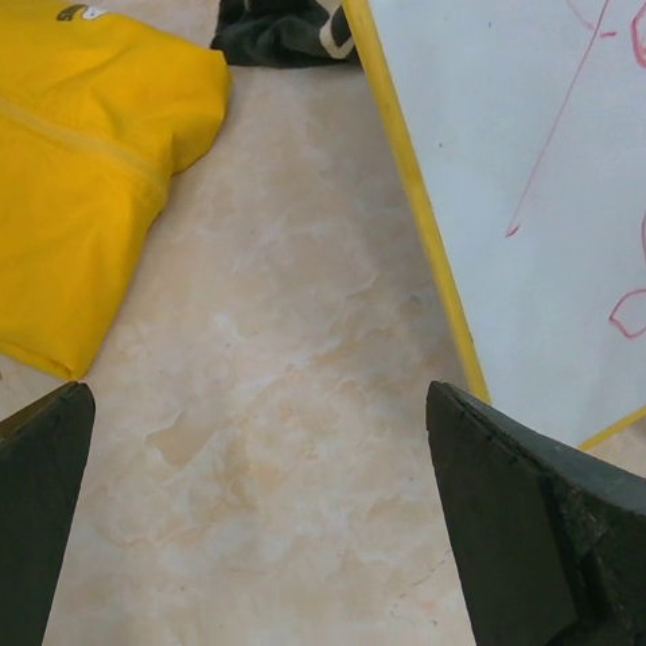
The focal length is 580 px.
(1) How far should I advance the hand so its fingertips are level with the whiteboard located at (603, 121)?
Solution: 10.5 centimeters
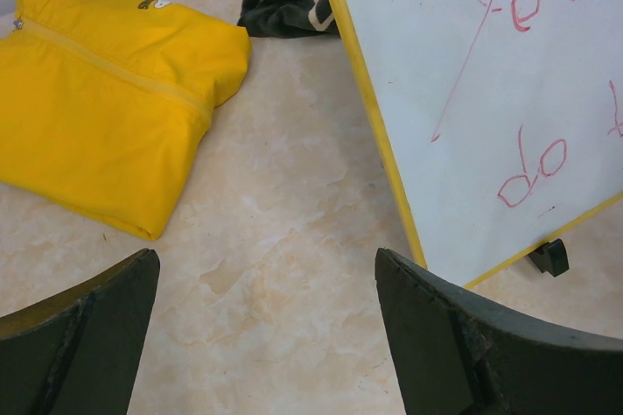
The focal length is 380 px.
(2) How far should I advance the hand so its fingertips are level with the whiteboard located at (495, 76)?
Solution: 11.2 centimeters
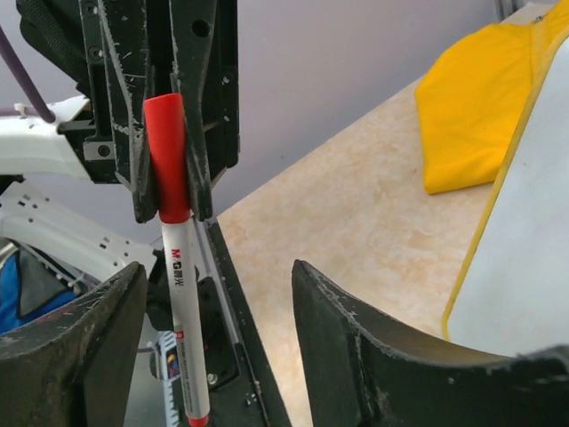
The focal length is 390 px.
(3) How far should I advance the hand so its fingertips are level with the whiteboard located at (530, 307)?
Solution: 4.8 centimeters
